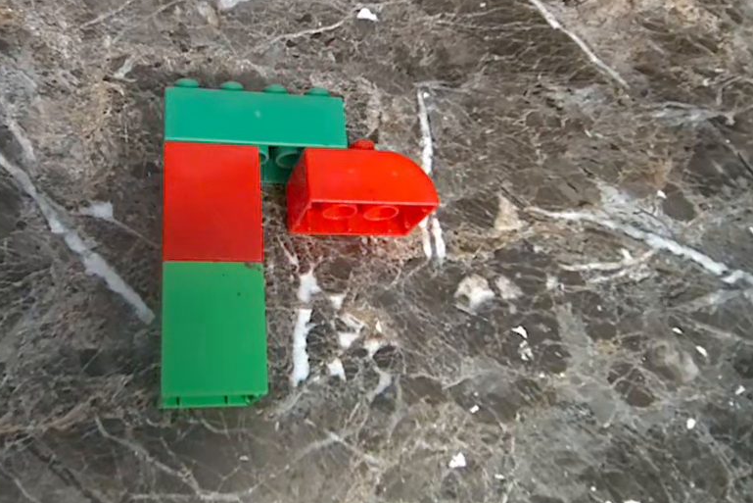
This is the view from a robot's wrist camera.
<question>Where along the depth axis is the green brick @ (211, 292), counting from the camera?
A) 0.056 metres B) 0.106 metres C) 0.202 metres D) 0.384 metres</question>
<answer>C) 0.202 metres</answer>
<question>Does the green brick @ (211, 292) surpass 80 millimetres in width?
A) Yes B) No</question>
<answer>B) No</answer>
